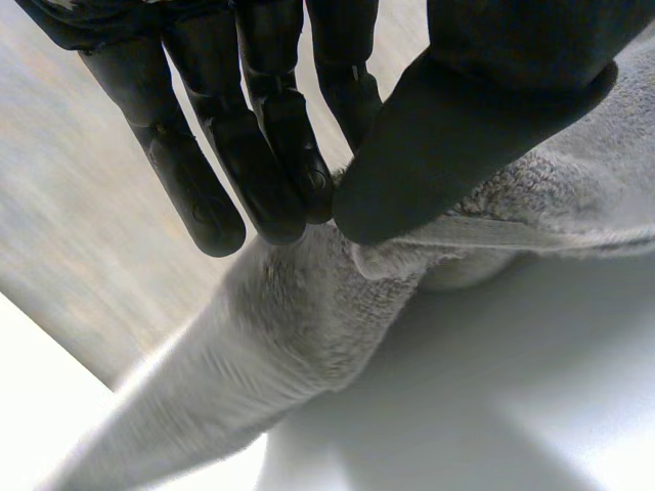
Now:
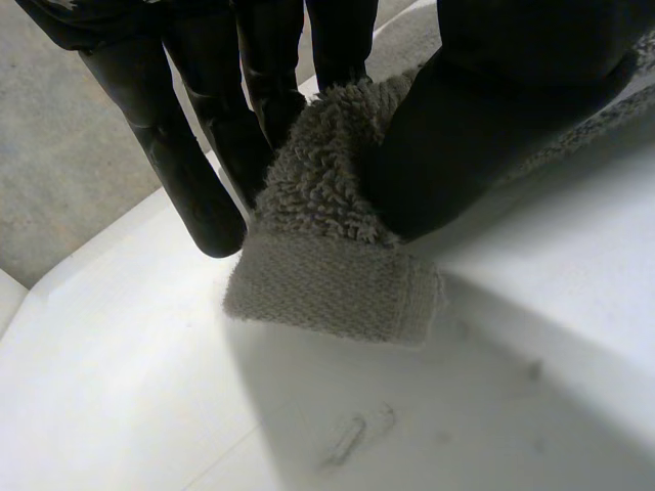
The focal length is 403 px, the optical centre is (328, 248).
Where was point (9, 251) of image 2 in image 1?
[106, 364]
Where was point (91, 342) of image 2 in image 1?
out of view
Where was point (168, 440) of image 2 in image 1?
out of view
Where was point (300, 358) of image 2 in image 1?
out of view
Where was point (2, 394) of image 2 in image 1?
out of view
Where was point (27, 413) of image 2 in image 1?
out of view
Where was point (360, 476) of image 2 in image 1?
out of view
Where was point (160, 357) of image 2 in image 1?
out of view
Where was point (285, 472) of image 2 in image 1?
out of view
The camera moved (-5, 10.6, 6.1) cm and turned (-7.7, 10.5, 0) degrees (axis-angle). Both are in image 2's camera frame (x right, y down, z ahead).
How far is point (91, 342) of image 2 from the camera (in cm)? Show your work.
In image 1: out of view, so can't triangulate
Estimated depth ~ 27.1 cm
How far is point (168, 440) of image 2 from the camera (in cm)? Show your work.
In image 1: out of view, so can't triangulate
Estimated depth ~ 15.6 cm
